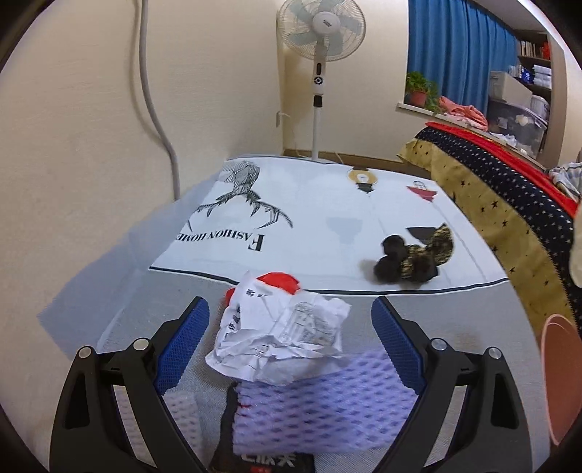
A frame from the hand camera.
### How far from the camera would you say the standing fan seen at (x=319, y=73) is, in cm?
About 94.4 centimeters.

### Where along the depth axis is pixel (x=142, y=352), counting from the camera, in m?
That's 0.060 meters.

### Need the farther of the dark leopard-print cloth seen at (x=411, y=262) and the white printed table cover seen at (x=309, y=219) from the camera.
I think the white printed table cover.

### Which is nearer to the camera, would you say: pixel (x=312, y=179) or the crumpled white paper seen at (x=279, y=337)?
The crumpled white paper seen at (x=279, y=337), I think.

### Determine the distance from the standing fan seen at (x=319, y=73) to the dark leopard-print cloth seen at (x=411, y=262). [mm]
1150 millimeters

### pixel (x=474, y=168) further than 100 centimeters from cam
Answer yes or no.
no

